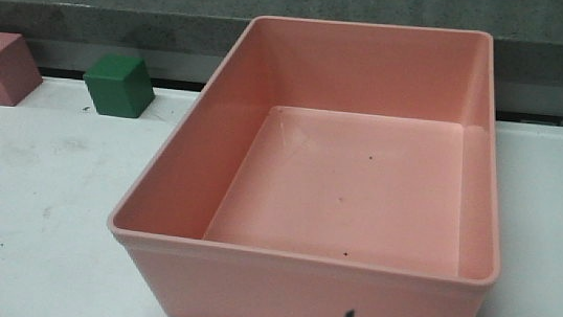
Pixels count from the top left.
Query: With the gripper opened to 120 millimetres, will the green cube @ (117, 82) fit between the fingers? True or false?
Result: True.
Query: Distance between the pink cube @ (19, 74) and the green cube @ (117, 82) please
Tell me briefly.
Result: The green cube @ (117, 82) lies at a distance from the pink cube @ (19, 74) of about 146 millimetres.
